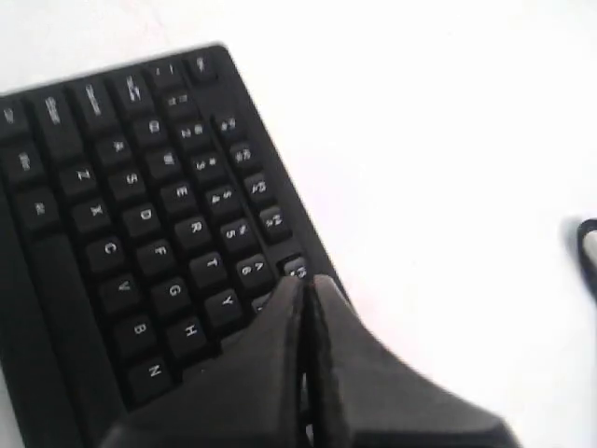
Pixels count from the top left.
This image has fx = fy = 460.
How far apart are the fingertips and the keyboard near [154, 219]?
about 11.6 centimetres
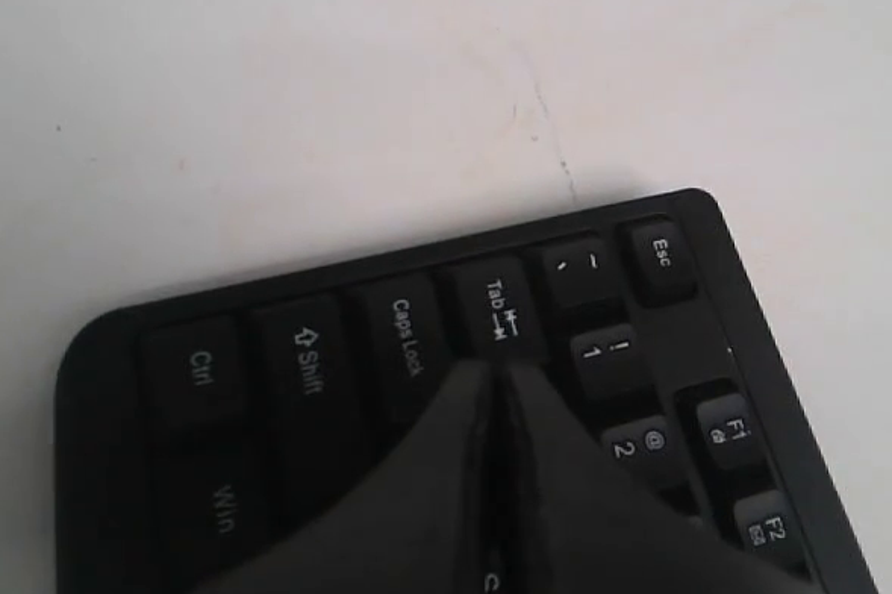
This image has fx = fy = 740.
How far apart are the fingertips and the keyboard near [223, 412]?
about 4.9 centimetres
